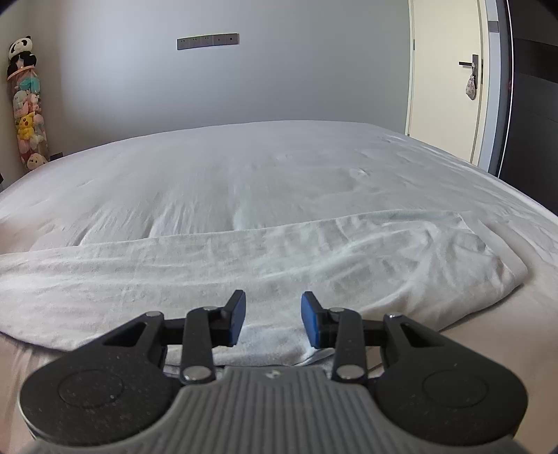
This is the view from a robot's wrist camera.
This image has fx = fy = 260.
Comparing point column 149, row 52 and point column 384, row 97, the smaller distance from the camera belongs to point column 149, row 52.
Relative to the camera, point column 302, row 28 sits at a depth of 1469 mm.
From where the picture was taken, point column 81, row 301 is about 173 mm away.
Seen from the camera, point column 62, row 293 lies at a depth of 179 mm.
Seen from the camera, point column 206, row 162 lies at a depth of 473 mm.
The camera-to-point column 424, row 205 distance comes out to 303 mm.
